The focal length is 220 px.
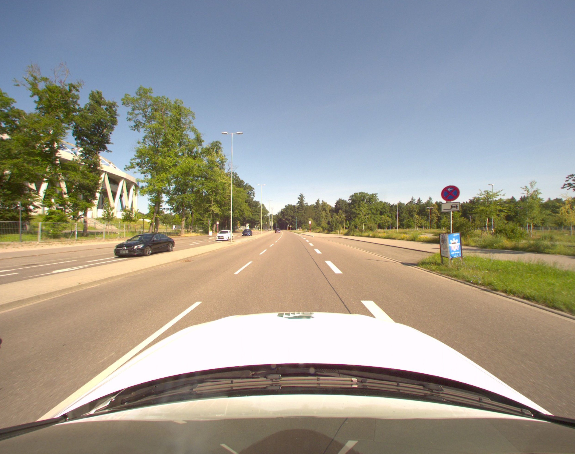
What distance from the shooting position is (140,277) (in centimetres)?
735

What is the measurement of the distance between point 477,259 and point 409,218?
5536cm

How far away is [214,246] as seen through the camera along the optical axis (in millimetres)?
18461

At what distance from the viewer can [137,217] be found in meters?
54.1

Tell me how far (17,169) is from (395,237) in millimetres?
44042

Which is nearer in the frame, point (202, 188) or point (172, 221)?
point (202, 188)

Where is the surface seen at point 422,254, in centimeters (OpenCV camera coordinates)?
(728, 145, 1182)

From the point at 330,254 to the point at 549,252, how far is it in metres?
10.7

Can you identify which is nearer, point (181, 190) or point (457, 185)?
point (457, 185)

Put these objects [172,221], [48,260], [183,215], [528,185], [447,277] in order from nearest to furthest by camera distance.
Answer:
[447,277], [48,260], [528,185], [183,215], [172,221]

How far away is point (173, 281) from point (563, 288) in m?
9.34

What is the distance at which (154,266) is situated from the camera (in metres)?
9.32

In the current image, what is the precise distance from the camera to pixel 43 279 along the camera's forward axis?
6786mm

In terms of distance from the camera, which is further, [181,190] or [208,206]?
[208,206]

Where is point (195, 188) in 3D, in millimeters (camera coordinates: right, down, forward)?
(-20347, -8548, 49993)

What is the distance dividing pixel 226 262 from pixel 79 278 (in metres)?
5.03

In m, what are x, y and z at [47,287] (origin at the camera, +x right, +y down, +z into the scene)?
(-6.02, 1.50, 5.76)

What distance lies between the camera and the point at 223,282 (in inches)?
251

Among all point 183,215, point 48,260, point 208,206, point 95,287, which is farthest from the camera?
point 208,206

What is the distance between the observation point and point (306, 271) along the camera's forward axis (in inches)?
306

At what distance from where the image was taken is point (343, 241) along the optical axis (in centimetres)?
2388

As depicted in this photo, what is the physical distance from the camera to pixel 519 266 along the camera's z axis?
6.35 m

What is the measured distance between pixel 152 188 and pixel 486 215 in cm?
3684
